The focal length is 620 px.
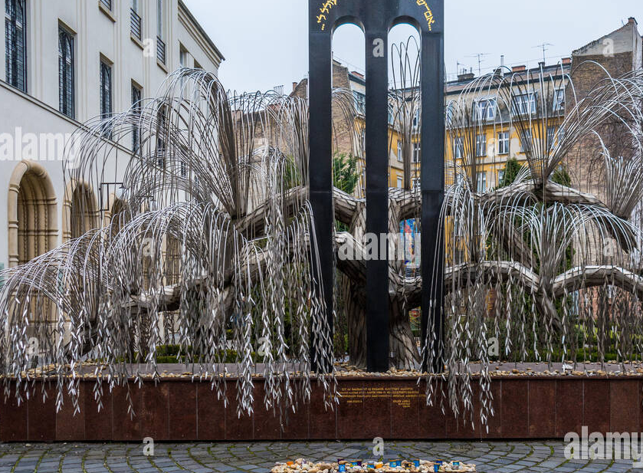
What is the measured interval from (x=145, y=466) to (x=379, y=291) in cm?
357

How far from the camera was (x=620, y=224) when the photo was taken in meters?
7.55

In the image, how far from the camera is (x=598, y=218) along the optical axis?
750 cm

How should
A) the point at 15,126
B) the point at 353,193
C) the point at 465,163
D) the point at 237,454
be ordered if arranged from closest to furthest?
the point at 237,454 < the point at 465,163 < the point at 353,193 < the point at 15,126

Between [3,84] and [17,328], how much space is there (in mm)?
10132

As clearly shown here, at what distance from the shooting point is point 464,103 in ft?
28.6

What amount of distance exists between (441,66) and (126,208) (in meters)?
4.61

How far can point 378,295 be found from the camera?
27.1 ft

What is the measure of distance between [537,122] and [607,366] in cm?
356

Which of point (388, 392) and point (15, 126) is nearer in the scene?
point (388, 392)

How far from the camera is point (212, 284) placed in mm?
7544

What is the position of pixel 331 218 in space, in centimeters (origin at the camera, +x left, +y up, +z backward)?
(-14, 23, -828)

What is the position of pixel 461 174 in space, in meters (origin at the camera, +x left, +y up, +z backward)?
(-1.87, 0.82, -8.15)

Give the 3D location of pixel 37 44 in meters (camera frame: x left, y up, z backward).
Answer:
(7.41, 4.99, -17.46)

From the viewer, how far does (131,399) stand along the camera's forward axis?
299 inches

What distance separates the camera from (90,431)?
25.0 feet

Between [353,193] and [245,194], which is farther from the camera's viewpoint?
[353,193]

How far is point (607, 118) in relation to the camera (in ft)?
27.7

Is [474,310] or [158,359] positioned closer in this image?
[474,310]

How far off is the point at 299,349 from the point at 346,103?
166 inches

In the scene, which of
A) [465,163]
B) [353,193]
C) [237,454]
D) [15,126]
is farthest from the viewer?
[15,126]

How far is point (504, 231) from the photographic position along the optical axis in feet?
26.8

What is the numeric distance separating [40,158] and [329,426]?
12.9 meters
